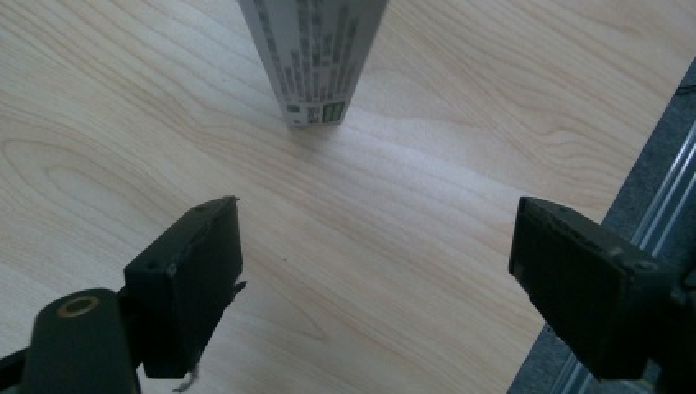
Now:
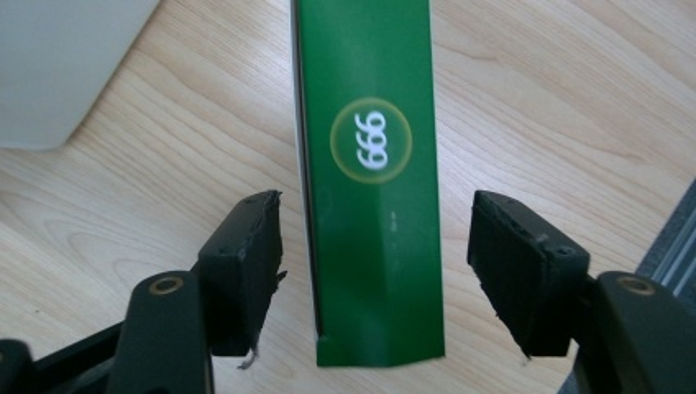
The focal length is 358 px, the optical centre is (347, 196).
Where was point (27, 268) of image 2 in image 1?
out of view
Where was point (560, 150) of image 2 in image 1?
[550, 19]
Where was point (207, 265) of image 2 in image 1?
on the gripper
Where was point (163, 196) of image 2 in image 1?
[69, 57]
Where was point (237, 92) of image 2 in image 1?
out of view
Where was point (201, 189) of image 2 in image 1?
[120, 50]
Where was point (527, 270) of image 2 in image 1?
on the gripper
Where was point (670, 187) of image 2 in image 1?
[670, 66]
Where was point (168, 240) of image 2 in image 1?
[76, 114]
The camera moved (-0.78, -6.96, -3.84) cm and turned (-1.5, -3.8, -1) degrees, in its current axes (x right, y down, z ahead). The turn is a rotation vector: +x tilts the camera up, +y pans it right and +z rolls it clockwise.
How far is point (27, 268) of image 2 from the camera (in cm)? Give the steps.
Same point in image 1: out of view, so can't triangulate
Depth by eye ≈ 20.4 cm
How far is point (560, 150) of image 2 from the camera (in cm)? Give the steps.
Same point in image 1: (550, 19)
Lens distortion: small
Corrected for the turn = (550, 19) rotated by (1.5, 3.8, 1) degrees = (589, 3)
Disparity in y = 3 - 150 = -147 px
Pixels from centre = 3 - 196 = -193 px
Depth = (focal length × move down - pixels from centre × move ahead) / disparity = (358 × (-6.96) - (-193) × (-3.84)) / (-147) = (-2491.68 - 741.12) / (-147) = -3232.8 / (-147) = 22.0 cm
